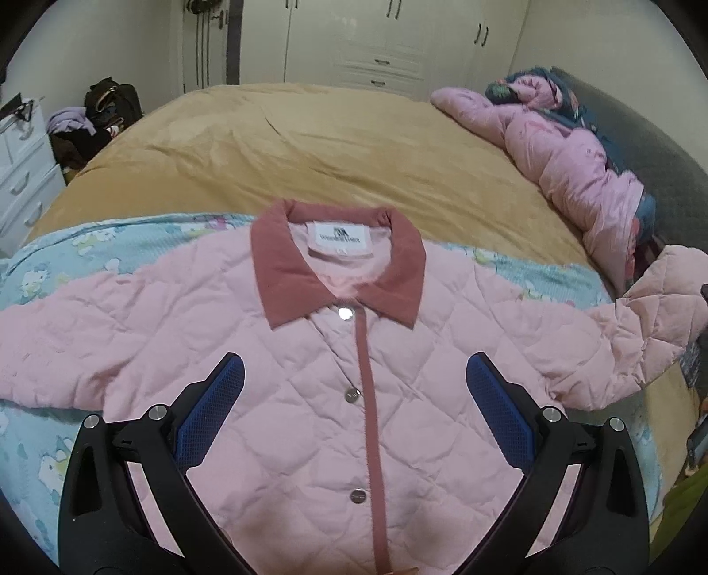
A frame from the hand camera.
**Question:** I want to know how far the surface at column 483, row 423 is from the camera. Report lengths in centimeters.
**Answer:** 23.3 cm.

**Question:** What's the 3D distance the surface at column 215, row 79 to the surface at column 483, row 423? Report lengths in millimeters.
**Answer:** 2966 mm.

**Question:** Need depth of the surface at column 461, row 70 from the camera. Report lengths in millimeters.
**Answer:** 1709 mm.

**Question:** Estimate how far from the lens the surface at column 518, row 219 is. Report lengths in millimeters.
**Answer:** 558 mm.

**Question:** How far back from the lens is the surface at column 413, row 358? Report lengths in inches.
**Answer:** 10.9 in.

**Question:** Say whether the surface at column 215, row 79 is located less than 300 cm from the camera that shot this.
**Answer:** Yes.

